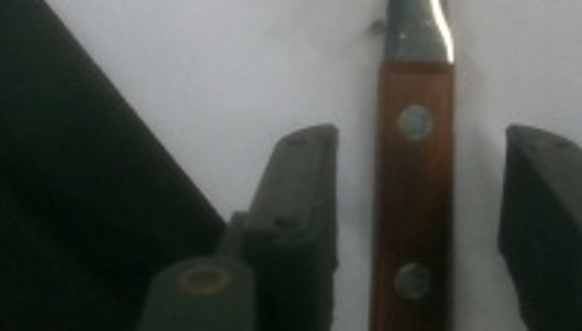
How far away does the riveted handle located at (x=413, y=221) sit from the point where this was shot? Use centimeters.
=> 10.1cm
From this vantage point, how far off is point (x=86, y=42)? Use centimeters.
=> 12.9cm
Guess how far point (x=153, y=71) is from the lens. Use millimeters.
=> 127mm
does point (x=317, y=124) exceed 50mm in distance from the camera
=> yes
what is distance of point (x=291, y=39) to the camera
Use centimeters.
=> 12.1cm
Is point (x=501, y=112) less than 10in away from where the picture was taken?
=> yes
